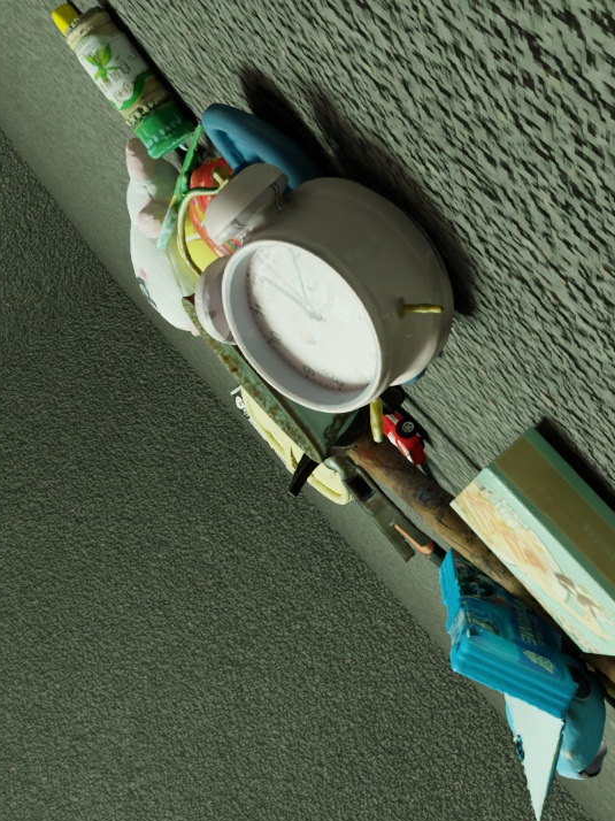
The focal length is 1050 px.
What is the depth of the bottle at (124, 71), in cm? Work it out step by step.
Edge pixels: (68, 2), (179, 147)
Physical size across the line of sight ≈ 13.4 cm
Apparent size = √((179 - 68)² + (147 - 2)²) = 183 px
Distance from the camera = focal length · physical size / apparent size = 1050 · 13.4 / 183 = 76.9 cm
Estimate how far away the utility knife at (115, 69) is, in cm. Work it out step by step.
Edge pixels: (66, 2), (179, 147)
Physical size across the line of sight ≈ 14.7 cm
Apparent size = √((179 - 66)² + (147 - 2)²) = 184 px
Distance from the camera = focal length · physical size / apparent size = 1050 · 14.7 / 184 = 83.9 cm
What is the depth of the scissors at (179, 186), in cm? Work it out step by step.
Edge pixels: (201, 125), (161, 248)
Physical size across the line of sight ≈ 9.9 cm
Apparent size = √((201 - 161)² + (248 - 125)²) = 129 px
Distance from the camera = focal length · physical size / apparent size = 1050 · 9.9 / 129 = 80.6 cm
